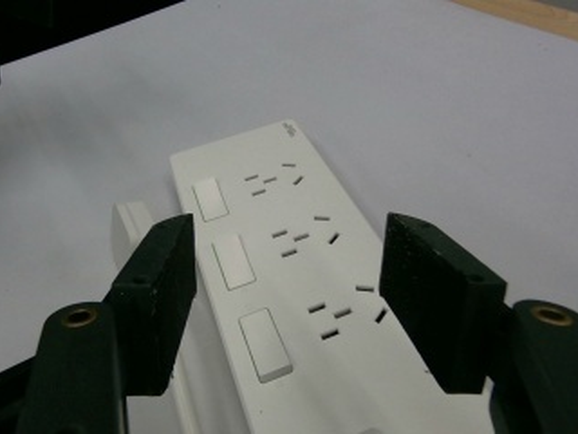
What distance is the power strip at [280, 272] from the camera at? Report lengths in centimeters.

About 18.1 cm.

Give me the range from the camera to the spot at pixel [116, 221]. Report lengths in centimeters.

About 20.0 cm.

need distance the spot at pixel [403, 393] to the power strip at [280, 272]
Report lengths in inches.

About 2.7 in.

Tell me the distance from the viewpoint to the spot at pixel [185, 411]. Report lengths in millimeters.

About 153 mm.

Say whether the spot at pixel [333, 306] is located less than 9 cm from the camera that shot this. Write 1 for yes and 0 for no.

0

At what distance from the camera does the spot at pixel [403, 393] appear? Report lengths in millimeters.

About 146 mm.

